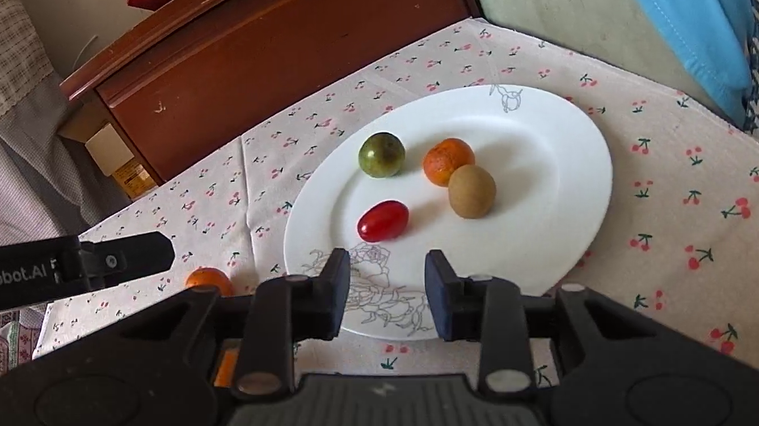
Q1. need width of the red tomato
(A) 17 centimetres (B) 9 centimetres (C) 3 centimetres (D) 5 centimetres
A1. (C)

Q2. The green fruit — how wide is it in reality?
(A) 3 centimetres (B) 6 centimetres
A2. (A)

Q3. Report the point-to-point distance between the white plate near (x=576, y=186) and the brown kiwi near (x=470, y=191).
(A) 4 centimetres (B) 6 centimetres
A3. (B)

